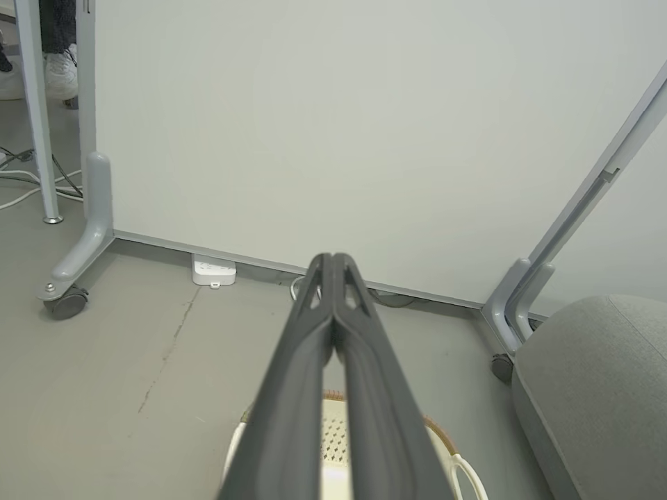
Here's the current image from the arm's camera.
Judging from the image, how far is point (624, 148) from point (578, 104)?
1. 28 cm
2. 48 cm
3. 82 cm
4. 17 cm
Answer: 4
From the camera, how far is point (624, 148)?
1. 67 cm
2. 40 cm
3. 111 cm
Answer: 1
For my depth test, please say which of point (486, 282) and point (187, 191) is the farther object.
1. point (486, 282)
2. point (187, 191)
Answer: 1
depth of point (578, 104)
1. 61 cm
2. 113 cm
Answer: 1
